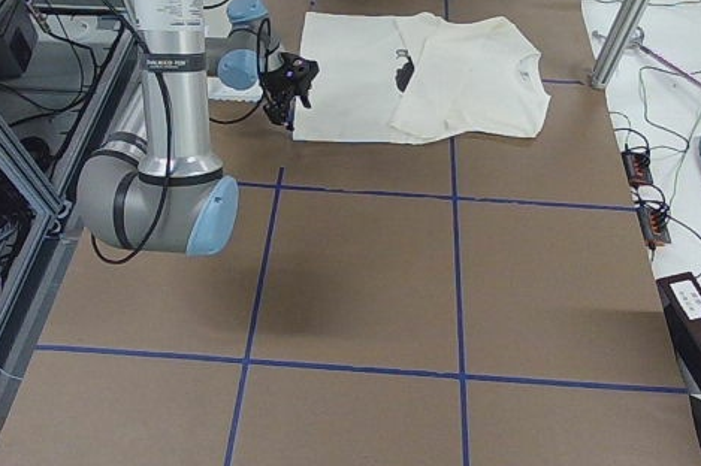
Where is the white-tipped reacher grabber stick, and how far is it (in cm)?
(638, 38), 169.6 cm
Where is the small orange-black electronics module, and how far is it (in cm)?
(637, 166), 138.2 cm
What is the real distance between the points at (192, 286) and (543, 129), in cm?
90.0
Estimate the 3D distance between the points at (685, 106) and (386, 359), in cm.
117.1
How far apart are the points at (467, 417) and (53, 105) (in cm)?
225.6
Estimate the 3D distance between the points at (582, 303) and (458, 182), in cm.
36.7
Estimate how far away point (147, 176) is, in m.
0.743
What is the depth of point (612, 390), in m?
0.992
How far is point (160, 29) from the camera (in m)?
0.681
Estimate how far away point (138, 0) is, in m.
0.680
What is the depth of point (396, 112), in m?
1.386
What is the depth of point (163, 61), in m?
0.692
